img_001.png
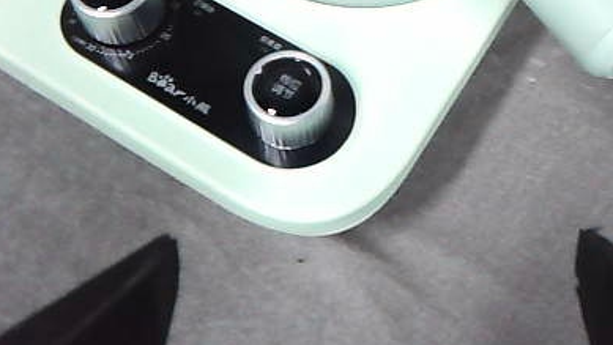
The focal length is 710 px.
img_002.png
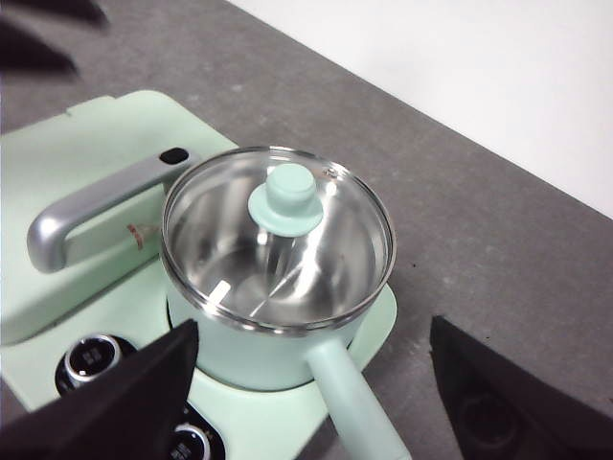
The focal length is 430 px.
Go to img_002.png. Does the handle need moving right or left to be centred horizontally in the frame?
right
